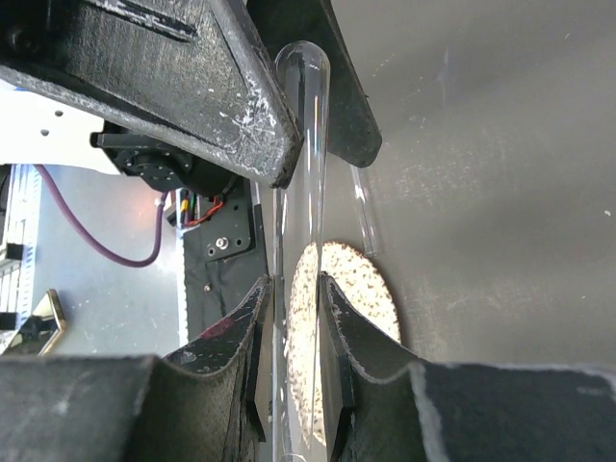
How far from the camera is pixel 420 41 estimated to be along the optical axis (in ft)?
1.16

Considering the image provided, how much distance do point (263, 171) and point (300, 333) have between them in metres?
0.08

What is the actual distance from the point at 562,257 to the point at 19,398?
0.31 m

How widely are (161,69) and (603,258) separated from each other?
29.1 cm

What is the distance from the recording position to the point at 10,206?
0.71 metres

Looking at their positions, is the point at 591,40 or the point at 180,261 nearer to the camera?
the point at 591,40

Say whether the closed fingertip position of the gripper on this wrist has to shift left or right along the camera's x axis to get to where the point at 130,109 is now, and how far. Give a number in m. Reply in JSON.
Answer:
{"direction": "left", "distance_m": 0.039}

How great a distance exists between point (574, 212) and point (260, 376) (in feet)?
0.92

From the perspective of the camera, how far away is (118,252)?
517mm

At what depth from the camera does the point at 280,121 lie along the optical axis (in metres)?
0.08

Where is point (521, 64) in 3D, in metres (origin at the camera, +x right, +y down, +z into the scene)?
(0.173, -0.138, 0.303)

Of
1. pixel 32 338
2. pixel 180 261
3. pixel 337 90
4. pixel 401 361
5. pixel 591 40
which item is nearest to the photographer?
pixel 401 361

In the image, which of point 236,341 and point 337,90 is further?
point 337,90

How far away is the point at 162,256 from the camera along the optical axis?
1.547 feet

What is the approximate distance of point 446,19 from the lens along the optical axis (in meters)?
0.34

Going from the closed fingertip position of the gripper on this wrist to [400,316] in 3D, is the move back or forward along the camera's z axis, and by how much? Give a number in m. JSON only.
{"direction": "forward", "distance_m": 0.163}

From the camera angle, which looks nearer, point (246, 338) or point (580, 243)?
point (246, 338)

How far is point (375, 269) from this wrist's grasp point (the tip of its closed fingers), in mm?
182

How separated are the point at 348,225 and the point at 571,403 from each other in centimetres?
32.3

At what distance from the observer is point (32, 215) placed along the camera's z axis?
665 mm

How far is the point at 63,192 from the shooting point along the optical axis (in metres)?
0.63

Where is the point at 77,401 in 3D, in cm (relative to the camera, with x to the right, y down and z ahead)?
(-1.9, 1.4, 3.1)

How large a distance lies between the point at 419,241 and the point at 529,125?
0.404 ft

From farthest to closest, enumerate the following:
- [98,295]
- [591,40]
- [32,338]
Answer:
[32,338] → [98,295] → [591,40]

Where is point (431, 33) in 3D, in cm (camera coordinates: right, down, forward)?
(11.6, -18.8, 34.9)

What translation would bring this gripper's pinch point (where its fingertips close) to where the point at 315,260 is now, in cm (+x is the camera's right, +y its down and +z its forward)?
(0.6, -1.1, -1.0)

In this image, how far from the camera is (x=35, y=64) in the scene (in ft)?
0.30
